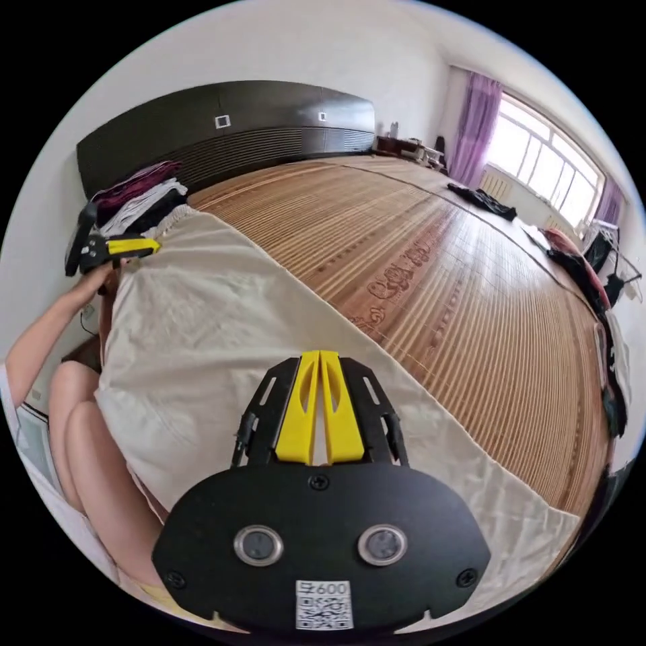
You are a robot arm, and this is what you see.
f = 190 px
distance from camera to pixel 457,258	56.6 cm
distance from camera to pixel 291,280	46.0 cm
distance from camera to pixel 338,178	100.7 cm
